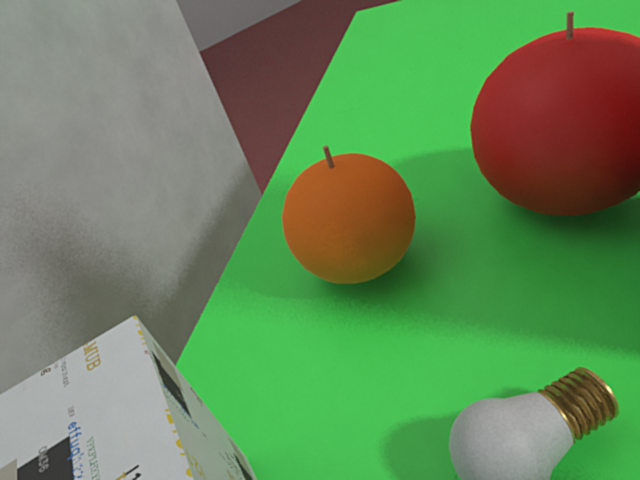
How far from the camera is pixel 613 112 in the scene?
0.571 feet

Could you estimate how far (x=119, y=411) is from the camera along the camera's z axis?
104 mm

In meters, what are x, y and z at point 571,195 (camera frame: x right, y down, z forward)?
(0.101, -0.018, 0.193)

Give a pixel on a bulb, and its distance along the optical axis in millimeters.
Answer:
[529, 428], 131 millimeters

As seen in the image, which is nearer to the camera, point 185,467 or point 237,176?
point 185,467

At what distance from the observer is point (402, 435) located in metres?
0.167

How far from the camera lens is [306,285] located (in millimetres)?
241

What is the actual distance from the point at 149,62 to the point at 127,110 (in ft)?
0.275

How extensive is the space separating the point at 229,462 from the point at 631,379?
13.2 cm

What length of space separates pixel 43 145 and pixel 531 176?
1.408 ft

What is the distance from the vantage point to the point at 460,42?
0.428 metres

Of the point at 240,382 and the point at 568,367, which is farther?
the point at 240,382

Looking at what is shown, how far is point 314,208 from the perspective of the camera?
199mm

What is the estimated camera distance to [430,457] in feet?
0.520

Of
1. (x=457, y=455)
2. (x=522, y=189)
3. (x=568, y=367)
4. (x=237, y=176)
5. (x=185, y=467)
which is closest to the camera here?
(x=185, y=467)

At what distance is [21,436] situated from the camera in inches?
4.21

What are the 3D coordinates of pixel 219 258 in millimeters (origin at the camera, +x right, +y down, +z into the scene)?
(-148, 27, 711)

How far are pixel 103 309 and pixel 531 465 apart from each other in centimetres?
46.5
